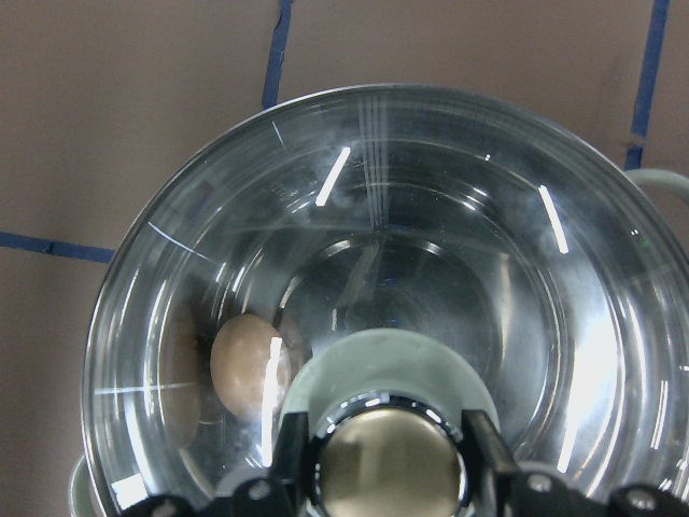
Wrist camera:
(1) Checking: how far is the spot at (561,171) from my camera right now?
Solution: That's 0.195 meters.
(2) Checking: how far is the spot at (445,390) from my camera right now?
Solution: That's 0.152 meters.
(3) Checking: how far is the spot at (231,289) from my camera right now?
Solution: That's 0.247 meters.
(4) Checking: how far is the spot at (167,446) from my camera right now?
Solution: That's 0.218 meters.
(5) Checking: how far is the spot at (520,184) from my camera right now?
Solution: That's 0.212 meters.
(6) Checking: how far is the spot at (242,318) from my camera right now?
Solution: That's 0.260 meters.
